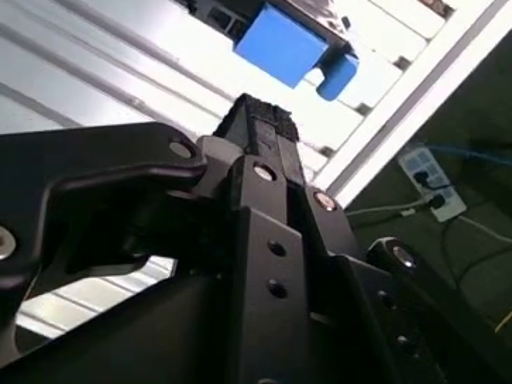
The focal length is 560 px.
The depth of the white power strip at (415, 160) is 132.7 centimetres.
